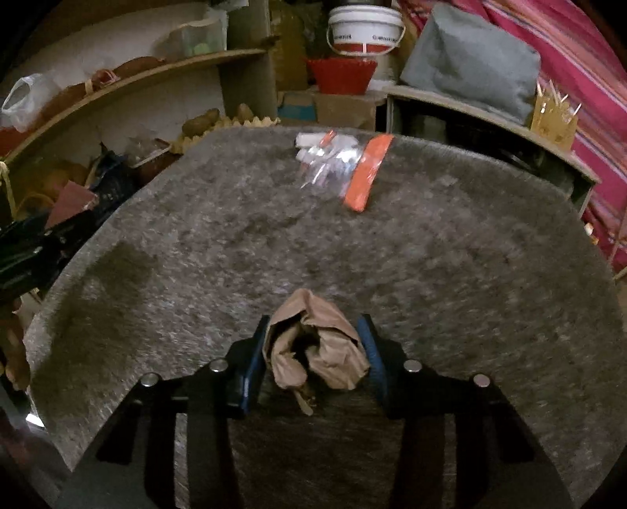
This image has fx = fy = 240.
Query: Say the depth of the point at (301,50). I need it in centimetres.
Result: About 68 cm
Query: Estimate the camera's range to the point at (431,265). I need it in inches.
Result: About 7 in
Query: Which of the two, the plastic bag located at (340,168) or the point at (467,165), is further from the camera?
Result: The point at (467,165)
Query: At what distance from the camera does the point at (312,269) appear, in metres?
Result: About 0.18 m
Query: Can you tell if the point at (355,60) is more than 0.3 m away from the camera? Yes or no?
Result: Yes
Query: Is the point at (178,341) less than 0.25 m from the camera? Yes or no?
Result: Yes
